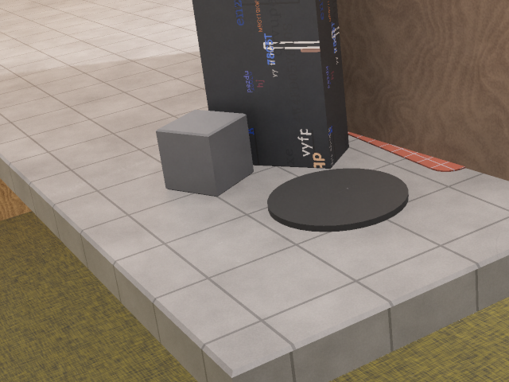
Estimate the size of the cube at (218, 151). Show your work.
True size ≈ 6.1 cm
Edges: (161, 159), (250, 147)
Size in pixels = √((250 - 161)² + (159 - 147)²) = 90 px
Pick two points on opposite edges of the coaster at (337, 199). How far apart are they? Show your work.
True size ≈ 8.7 cm
Edges: (267, 204), (408, 195)
Size in pixels = √((408 - 267)² + (204 - 195)²) = 141 px
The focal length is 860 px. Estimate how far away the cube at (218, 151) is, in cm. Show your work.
Distance from the camera = focal length × true size / size in pixels = 860 × 6.1 / 90 = 58.3 cm
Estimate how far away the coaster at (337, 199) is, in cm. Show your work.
Distance from the camera = focal length × true size / size in pixels = 860 × 8.7 / 141 = 53.1 cm
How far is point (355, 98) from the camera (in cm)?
63.1
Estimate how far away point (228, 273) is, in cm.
46.6
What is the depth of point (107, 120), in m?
0.759
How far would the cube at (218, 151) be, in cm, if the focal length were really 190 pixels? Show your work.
Distance from the camera = focal length × true size / size in pixels = 190 × 6.1 / 90 = 12.9 cm
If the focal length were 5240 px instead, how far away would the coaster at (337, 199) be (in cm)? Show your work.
Distance from the camera = focal length × true size / size in pixels = 5240 × 8.7 / 141 = 323.3 cm
